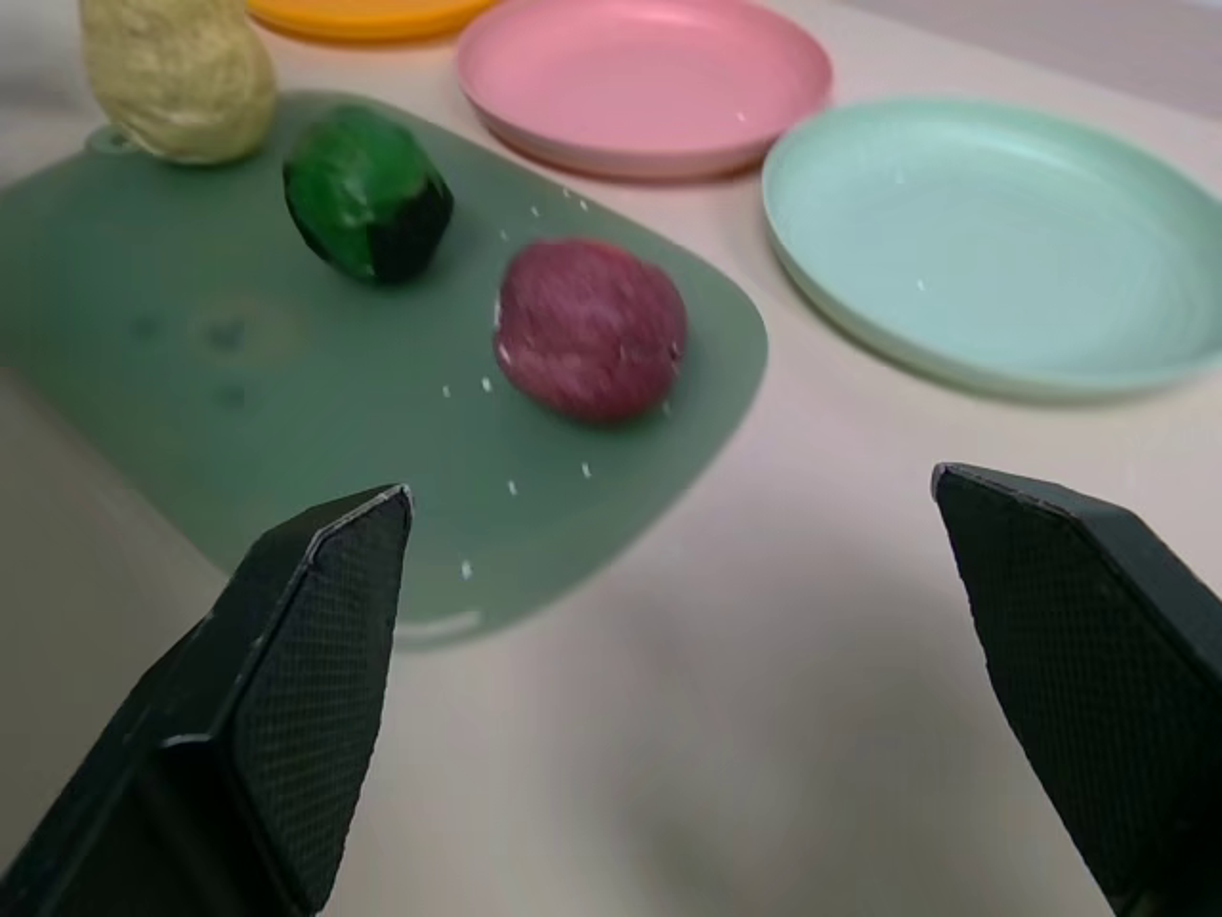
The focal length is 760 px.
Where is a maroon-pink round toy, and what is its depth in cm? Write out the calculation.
Position in the image: (592, 319)
Opposite edges: (498, 300), (679, 361)
Span in the image = sqrt((679 - 498)^2 + (361 - 300)^2) = 191 px
Physical span ≈ 5.9 cm
Distance = focal length * physical span / span in the image = 760 * 5.9 / 191 = 23.5 cm
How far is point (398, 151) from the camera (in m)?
0.265
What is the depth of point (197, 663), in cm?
6.1
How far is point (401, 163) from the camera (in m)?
0.263
